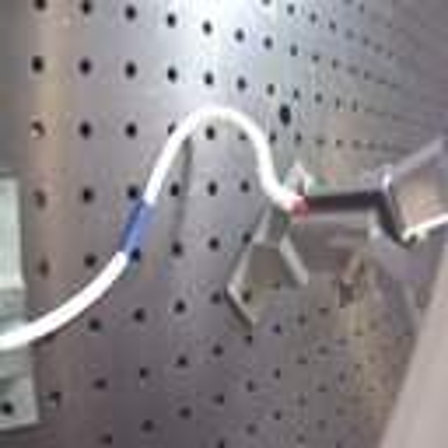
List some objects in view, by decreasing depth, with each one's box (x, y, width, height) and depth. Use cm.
gray metal bracket: [228, 161, 80, 165]; 22.8 cm
white cable: [0, 105, 304, 245]; 15.5 cm
gray metal bracket: [0, 178, 38, 252]; 15.0 cm

